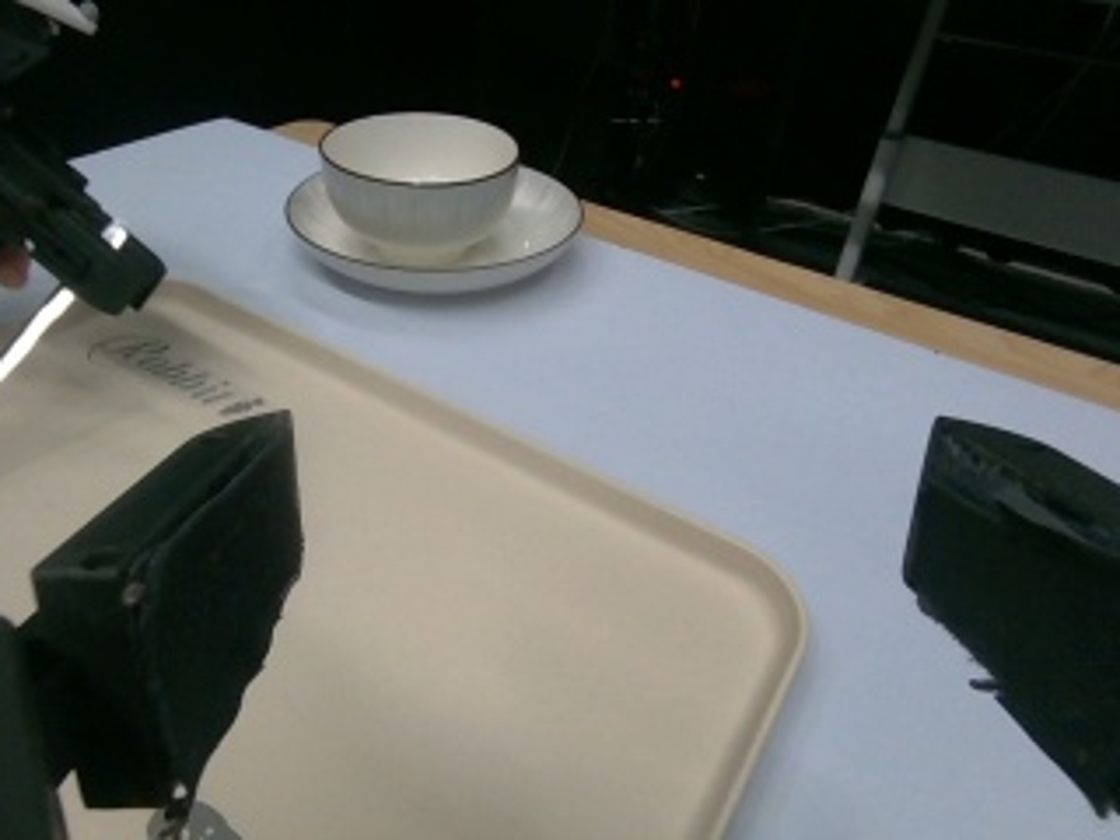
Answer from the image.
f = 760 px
how far away is the saucer at [530, 236] from the camera in this shot
[centimeters] Roughly is fine. Digits only.
47
Would the white bowl at [418, 166] make it through a 20 cm-wide passage?
Yes.
How far is the spoon handle at [61, 299] from where the picture was taken? [centimeters] Roughly is fine. Digits only.
30
